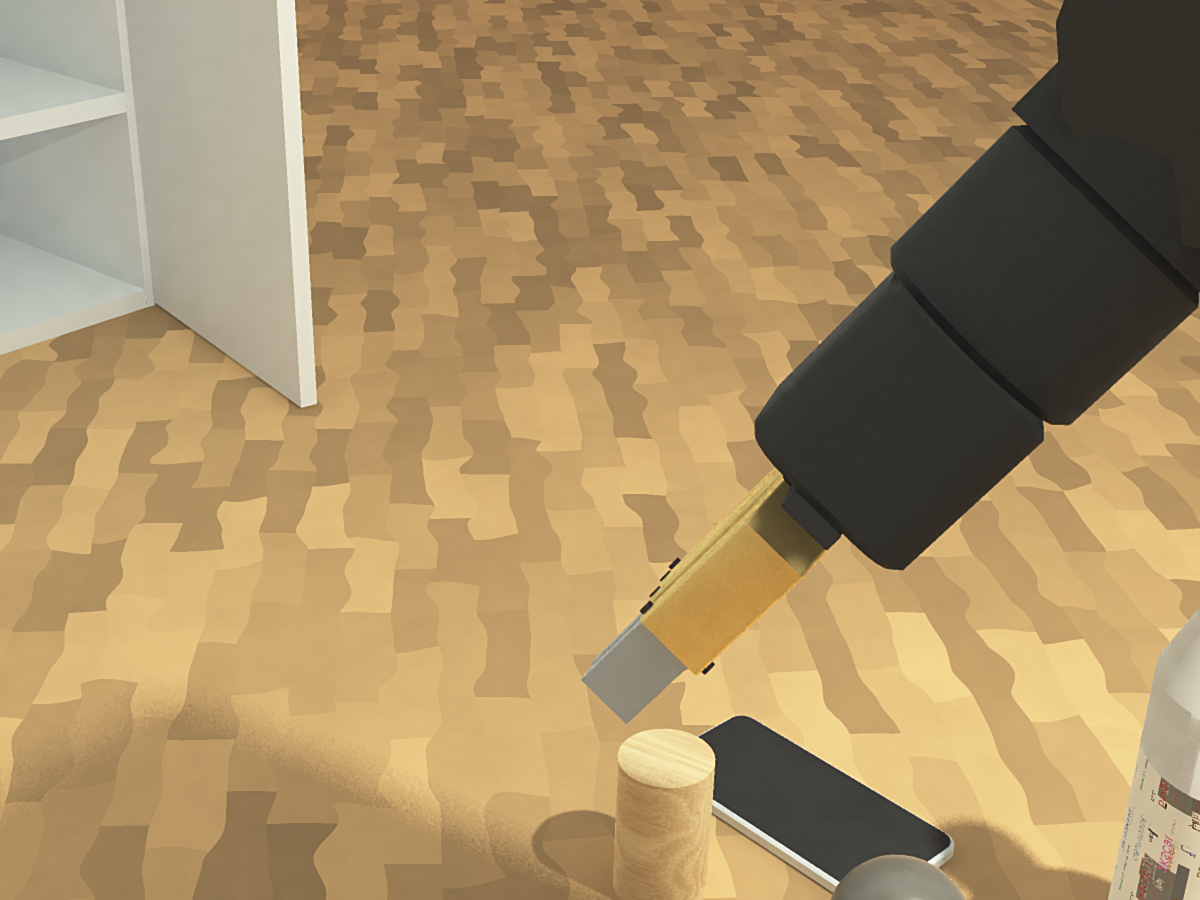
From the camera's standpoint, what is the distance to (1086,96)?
423mm

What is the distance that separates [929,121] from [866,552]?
1800mm

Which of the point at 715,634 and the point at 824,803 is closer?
the point at 715,634

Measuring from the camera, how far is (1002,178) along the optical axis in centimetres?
44.4

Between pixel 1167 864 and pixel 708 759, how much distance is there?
21.4 centimetres

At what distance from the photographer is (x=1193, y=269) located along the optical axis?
0.429 metres

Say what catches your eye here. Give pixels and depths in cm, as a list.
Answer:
- cylinder (663, 816): 78.0 cm

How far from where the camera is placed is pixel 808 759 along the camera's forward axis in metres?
0.909

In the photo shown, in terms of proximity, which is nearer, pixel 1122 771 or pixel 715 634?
pixel 715 634

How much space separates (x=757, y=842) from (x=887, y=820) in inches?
2.73

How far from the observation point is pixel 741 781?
89.0 cm

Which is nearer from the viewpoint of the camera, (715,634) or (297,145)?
(715,634)

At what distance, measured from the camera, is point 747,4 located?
2.815 m

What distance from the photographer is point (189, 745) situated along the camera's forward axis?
920mm

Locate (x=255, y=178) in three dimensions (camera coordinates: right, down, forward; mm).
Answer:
(-264, -208, 1276)

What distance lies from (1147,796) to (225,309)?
36.30 inches

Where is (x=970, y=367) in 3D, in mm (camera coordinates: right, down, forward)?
(97, -22, 436)

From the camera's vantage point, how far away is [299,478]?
3.974 ft
